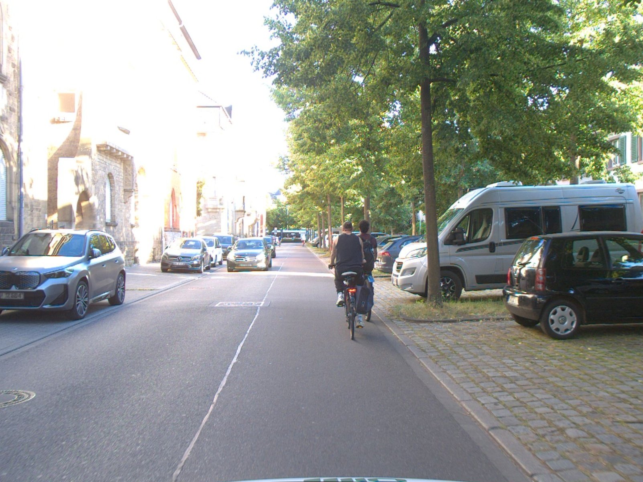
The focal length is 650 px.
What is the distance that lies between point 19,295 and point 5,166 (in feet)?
26.7

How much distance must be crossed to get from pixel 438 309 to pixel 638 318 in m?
3.55

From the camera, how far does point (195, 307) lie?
1334 centimetres

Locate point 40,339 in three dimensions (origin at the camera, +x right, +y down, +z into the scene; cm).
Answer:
(-429, 143, 991)

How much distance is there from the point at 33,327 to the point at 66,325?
51cm

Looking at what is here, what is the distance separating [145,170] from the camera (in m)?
32.3

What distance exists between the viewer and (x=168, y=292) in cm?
1785

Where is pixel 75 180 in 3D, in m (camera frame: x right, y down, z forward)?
(-8.80, -2.07, 23.19)

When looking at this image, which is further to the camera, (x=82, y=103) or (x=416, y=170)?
(x=82, y=103)

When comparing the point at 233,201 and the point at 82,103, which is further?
the point at 233,201

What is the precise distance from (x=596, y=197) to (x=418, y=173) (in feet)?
13.0

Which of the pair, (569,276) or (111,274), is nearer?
(569,276)

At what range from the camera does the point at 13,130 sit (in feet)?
59.1

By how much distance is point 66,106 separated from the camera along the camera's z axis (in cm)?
3006

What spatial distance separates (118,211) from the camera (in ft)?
94.3

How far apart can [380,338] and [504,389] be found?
3.48 m

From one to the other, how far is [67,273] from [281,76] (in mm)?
5066

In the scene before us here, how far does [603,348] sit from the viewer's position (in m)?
8.14

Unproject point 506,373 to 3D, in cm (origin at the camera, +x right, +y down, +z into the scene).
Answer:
(201, 137, 703)

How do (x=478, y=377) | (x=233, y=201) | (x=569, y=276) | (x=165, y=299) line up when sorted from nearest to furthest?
(x=478, y=377), (x=569, y=276), (x=165, y=299), (x=233, y=201)

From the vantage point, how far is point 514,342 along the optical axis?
8.89 m

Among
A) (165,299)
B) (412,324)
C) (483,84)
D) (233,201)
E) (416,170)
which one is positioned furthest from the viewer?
(233,201)

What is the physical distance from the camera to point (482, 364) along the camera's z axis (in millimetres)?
7509
